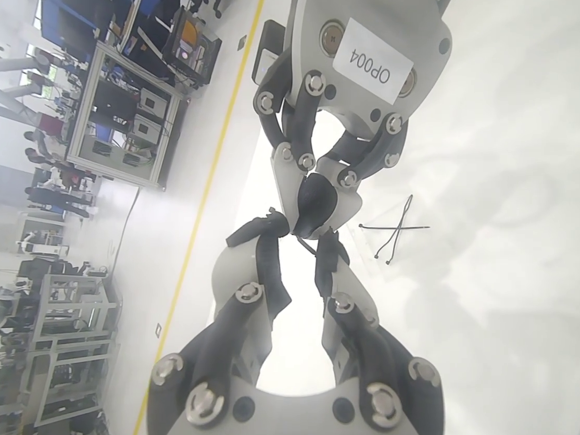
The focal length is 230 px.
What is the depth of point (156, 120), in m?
2.76
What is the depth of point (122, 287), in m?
3.41
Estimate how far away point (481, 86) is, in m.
0.28
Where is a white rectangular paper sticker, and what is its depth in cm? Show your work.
Position in the image: (373, 66)
Endpoints: (340, 42), (404, 83)
Apparent span = √((404 - 340)² + (83 - 42)²) = 76 px
Real span ≈ 3.5 cm
Distance = focal length · real span / apparent span = 230 · 3.5 / 76 = 10.6 cm
